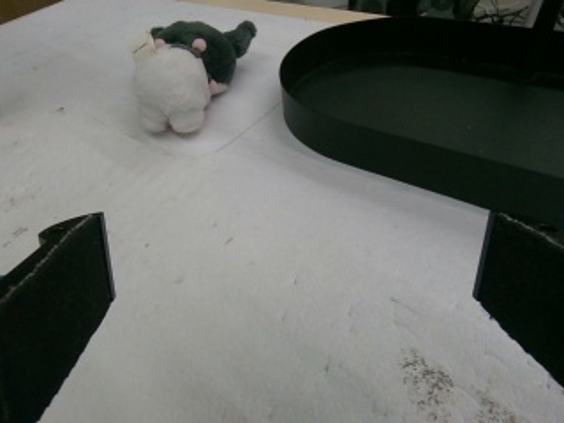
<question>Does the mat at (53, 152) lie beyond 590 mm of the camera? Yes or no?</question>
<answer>No.</answer>
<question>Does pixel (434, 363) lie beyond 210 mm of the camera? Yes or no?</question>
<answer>No.</answer>
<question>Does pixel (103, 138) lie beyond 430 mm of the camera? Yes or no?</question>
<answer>No.</answer>
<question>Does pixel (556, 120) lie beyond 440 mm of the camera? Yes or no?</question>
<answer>No.</answer>
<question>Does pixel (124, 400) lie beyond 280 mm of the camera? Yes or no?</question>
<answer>No.</answer>
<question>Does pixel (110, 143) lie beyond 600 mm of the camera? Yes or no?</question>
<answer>No.</answer>
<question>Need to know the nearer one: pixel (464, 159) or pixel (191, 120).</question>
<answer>It's pixel (464, 159).</answer>
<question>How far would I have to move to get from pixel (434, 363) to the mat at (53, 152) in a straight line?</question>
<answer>Roughly 274 mm in a straight line.</answer>
